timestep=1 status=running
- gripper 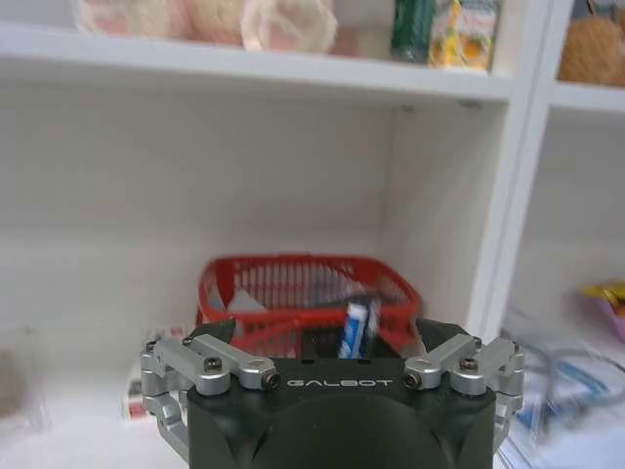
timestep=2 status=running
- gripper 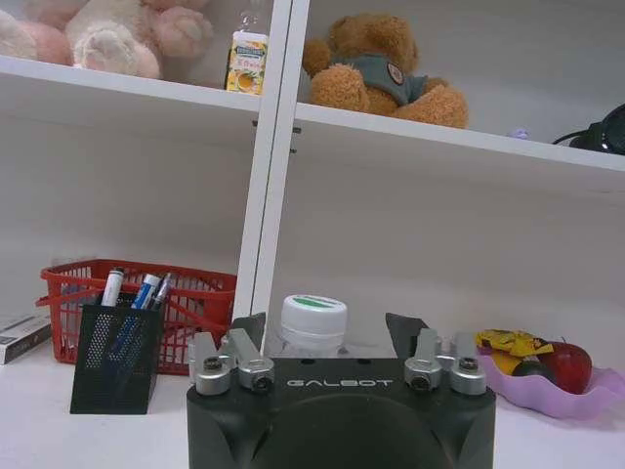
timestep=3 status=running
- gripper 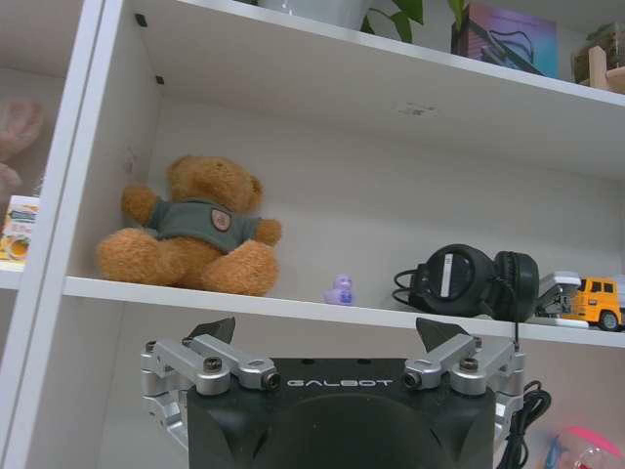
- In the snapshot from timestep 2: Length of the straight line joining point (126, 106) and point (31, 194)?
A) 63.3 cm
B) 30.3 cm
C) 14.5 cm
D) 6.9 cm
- B
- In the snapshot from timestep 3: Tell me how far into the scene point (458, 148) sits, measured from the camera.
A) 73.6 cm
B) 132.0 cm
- A
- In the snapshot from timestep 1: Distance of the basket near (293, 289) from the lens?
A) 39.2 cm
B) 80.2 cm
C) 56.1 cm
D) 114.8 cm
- C
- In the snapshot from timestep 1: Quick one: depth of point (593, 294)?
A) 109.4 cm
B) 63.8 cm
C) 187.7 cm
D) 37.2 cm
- B
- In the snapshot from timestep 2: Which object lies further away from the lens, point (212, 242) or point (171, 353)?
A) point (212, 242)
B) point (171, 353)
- A
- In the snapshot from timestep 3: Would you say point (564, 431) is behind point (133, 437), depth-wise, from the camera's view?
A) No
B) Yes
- B
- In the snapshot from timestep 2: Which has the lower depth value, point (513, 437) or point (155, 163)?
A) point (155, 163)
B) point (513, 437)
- B
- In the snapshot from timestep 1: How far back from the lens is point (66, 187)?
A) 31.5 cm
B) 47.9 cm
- B
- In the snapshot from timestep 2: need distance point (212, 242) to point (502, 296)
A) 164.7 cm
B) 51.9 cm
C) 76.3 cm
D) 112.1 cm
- B
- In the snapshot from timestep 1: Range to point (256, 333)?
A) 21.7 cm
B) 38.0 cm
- B
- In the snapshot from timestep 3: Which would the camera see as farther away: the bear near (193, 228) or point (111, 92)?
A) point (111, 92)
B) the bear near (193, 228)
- B
